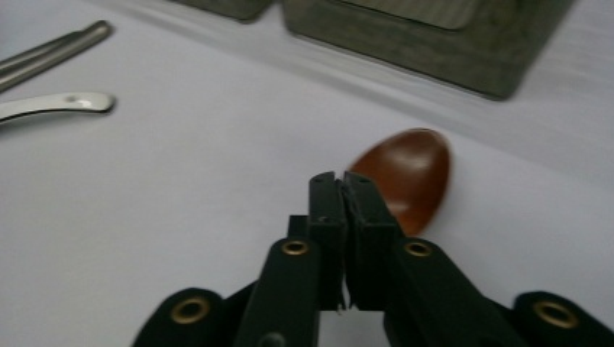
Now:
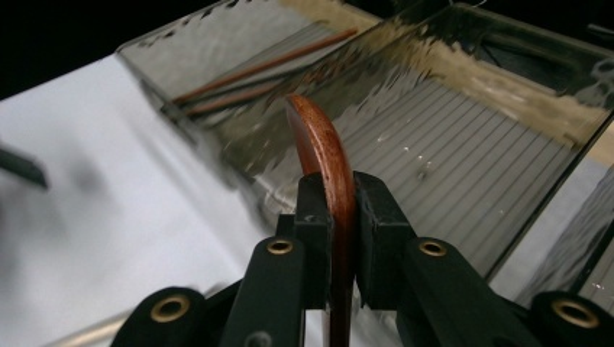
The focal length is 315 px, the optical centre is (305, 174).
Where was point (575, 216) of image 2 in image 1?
out of view
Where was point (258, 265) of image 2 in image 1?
on the gripper
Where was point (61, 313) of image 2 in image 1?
out of view
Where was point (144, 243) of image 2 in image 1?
[22, 23]
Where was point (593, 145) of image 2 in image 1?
out of view
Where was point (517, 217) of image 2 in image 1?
out of view
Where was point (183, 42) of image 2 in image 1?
out of view
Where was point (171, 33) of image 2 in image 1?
out of view
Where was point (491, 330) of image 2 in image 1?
on the gripper
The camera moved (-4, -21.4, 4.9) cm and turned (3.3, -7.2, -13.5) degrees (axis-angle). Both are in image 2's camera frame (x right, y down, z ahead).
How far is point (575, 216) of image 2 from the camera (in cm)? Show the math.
Same point in image 1: out of view, so can't triangulate
Depth by eye ≈ 22.7 cm
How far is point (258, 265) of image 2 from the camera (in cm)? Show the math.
Same point in image 1: it moves with the camera, so can't triangulate
Depth by eye ≈ 6.4 cm
